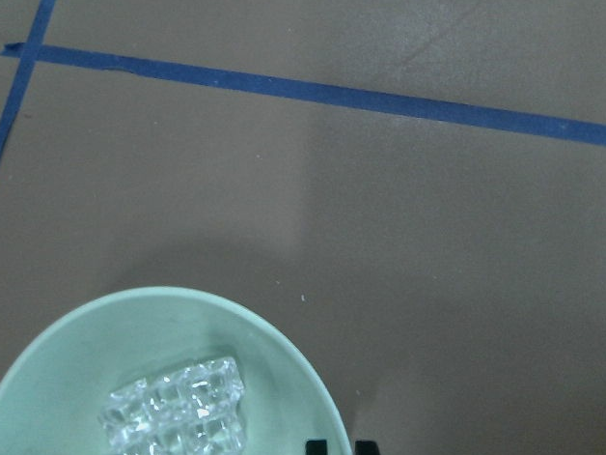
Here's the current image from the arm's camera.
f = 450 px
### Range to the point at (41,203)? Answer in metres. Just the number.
0.234

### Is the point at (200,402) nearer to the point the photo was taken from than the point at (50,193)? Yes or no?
Yes

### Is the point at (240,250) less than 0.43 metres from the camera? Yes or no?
Yes

